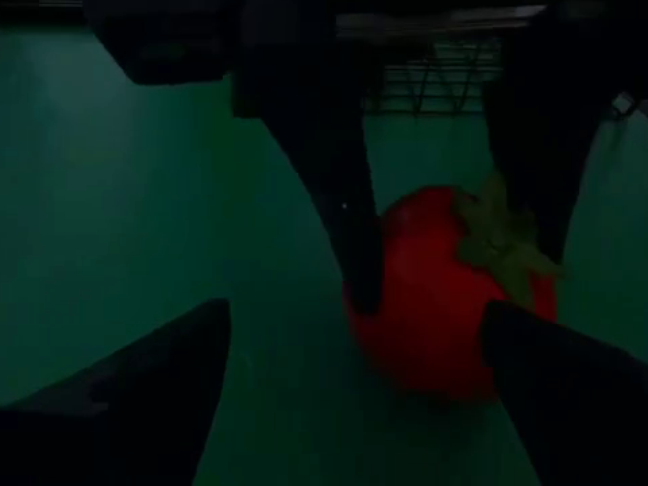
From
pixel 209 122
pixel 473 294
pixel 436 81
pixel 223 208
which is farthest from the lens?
pixel 436 81

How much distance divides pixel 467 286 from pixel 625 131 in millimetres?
267

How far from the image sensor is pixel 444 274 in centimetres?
12.4

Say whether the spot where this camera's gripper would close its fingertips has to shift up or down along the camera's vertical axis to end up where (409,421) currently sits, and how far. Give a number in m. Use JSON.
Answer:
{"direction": "down", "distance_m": 0.041}

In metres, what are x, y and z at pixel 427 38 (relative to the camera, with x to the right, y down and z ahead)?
(0.030, -0.060, 0.128)

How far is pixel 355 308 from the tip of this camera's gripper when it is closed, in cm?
3.0

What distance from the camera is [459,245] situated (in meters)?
0.126

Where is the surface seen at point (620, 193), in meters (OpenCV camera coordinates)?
(0.171, -0.028, 0.250)

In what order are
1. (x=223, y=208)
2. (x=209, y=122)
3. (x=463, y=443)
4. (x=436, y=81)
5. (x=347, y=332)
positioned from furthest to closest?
(x=436, y=81) → (x=209, y=122) → (x=223, y=208) → (x=347, y=332) → (x=463, y=443)

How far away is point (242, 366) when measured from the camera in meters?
0.164

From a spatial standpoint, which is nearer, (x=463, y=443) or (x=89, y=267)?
(x=463, y=443)

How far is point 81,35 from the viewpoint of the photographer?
433 mm

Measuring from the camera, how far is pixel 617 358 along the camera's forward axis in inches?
2.89

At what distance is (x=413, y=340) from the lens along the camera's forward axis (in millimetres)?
126

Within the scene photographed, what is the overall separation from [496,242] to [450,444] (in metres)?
0.069

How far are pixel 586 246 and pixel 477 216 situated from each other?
0.121m

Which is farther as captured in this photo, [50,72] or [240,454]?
[50,72]

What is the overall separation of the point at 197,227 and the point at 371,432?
5.22 inches

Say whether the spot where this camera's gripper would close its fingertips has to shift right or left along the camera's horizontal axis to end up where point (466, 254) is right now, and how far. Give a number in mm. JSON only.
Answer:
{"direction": "right", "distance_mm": 31}

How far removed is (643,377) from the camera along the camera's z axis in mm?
66

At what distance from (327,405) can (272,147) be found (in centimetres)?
17.7

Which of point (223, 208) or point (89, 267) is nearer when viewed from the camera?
point (89, 267)

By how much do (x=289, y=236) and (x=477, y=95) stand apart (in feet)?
0.714

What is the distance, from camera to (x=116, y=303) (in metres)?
0.185

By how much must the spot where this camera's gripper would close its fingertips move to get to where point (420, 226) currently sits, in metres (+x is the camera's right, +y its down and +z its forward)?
(0.019, -0.025, 0.023)

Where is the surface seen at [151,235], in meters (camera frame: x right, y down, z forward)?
(-0.086, -0.004, 0.218)

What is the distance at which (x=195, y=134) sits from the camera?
29.2 centimetres
